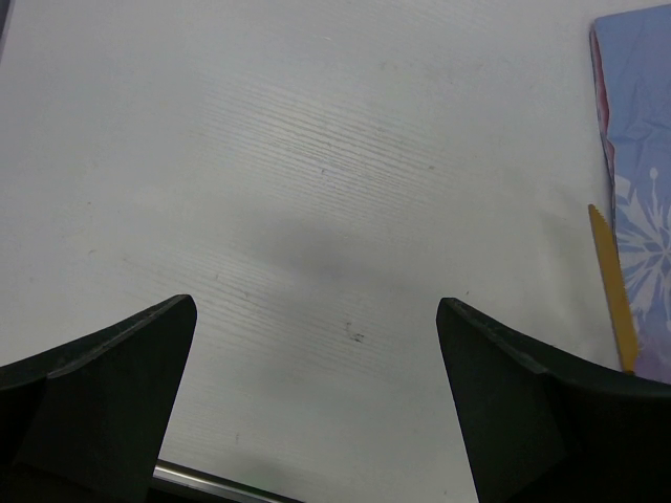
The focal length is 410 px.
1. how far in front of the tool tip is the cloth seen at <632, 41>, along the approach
0.203 m
